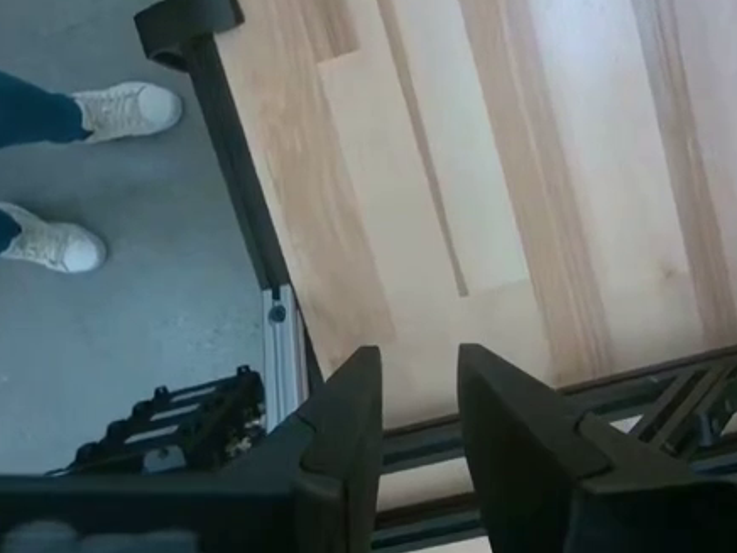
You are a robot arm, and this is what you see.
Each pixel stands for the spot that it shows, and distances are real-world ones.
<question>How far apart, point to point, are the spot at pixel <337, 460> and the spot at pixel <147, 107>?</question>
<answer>130.7 centimeters</answer>
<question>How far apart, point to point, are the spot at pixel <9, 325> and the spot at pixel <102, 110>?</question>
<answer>62.3 centimeters</answer>
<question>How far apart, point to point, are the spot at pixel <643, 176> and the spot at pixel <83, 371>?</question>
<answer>142.5 centimeters</answer>
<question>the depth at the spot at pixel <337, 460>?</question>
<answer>6.2 centimeters</answer>
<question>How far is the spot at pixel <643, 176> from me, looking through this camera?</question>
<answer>31.9 centimeters</answer>
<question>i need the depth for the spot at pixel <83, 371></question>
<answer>139.4 centimeters</answer>
